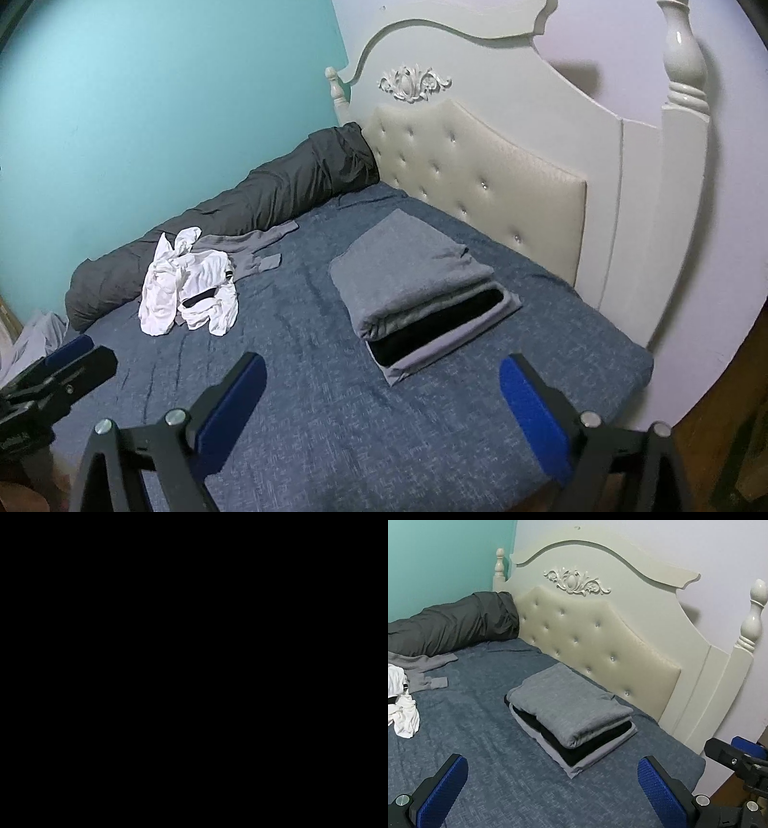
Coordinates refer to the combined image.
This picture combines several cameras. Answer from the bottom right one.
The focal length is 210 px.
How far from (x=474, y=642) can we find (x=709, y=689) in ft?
3.627

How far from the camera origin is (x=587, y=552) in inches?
28.58

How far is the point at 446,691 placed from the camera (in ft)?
2.275

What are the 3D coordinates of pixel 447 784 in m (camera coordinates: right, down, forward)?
(-0.060, 0.052, 0.074)

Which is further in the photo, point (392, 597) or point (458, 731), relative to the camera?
point (392, 597)

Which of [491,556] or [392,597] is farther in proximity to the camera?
[491,556]

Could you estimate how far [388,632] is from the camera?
74.1cm

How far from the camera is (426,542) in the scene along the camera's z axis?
784 mm

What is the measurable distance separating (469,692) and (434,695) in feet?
0.480

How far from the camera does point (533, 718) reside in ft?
1.842

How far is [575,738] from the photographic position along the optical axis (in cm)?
43.6

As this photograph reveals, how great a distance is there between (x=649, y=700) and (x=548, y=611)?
603mm

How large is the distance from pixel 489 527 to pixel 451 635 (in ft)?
2.595

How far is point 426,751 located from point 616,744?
541 millimetres

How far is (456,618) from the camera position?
941 mm

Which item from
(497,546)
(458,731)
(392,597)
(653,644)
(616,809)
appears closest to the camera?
(616,809)

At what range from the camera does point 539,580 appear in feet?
3.120

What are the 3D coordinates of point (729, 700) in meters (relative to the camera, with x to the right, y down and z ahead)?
(0.458, 0.064, 0.498)

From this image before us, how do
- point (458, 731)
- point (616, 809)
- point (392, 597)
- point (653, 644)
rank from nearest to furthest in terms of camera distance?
point (616, 809)
point (458, 731)
point (653, 644)
point (392, 597)

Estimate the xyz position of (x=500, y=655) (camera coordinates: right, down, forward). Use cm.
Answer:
(-38.1, -9.4, 97.8)

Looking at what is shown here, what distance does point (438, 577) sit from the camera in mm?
956

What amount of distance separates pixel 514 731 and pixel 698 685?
1.918ft
